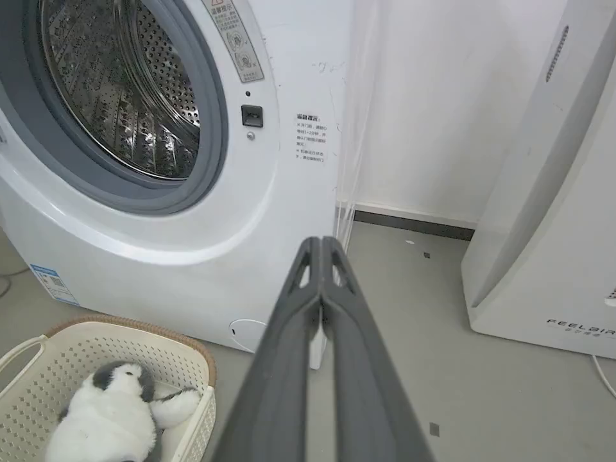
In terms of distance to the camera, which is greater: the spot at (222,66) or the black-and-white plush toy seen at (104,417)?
The farther one is the black-and-white plush toy seen at (104,417).
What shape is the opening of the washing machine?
The opening is round.
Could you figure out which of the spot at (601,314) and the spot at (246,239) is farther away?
The spot at (601,314) is further away.
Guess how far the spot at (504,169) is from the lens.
607 mm from the camera.
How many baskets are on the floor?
One
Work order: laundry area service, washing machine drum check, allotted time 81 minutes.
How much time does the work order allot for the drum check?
The work order allots 81 minutes for the drum check.
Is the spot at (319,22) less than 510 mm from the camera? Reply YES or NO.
YES
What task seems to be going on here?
Putting a plush toy into the washing machine, or taking it out
